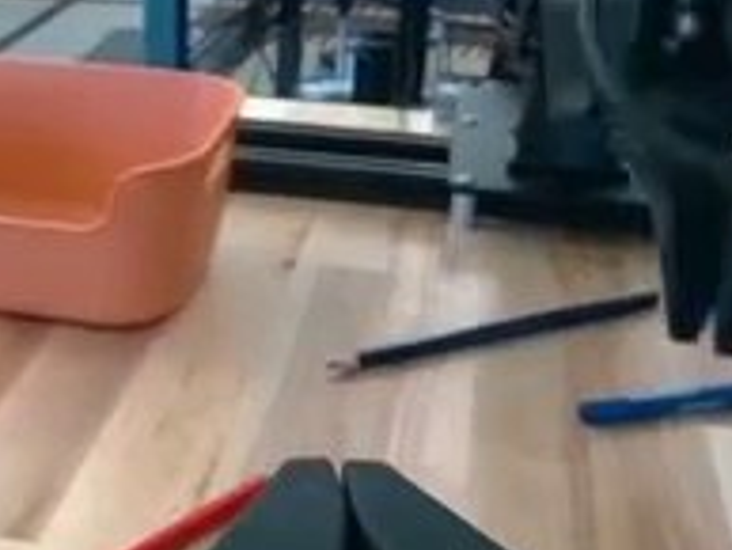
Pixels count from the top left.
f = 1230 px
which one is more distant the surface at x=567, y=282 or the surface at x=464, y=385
The surface at x=567, y=282.
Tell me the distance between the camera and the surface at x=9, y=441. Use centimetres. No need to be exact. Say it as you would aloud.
Forty-four centimetres.
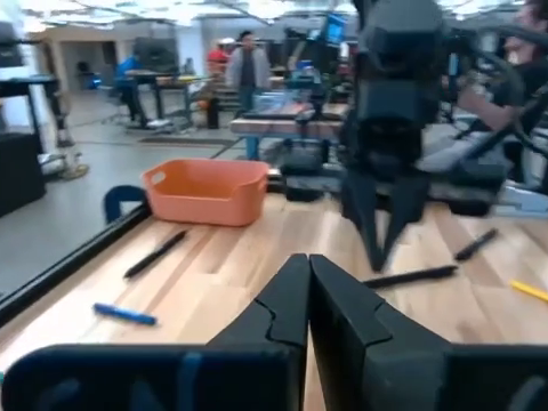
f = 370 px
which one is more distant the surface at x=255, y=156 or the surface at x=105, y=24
The surface at x=105, y=24.
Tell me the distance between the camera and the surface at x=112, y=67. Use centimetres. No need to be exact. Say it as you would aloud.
Four hundred eighty-nine centimetres.
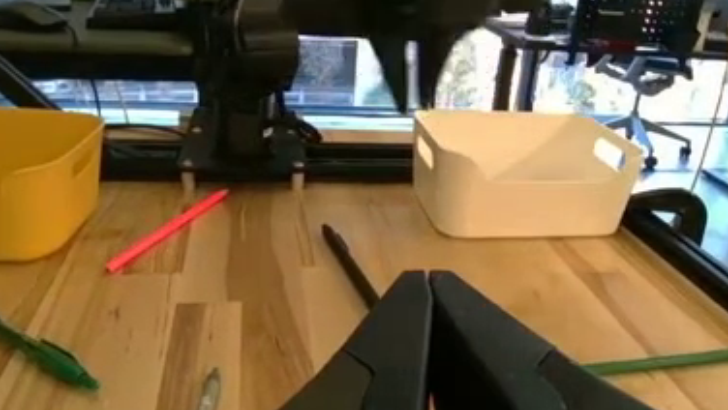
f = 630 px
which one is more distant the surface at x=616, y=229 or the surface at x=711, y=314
The surface at x=616, y=229.
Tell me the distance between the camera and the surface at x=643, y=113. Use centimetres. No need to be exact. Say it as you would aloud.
Three hundred fifty-four centimetres.
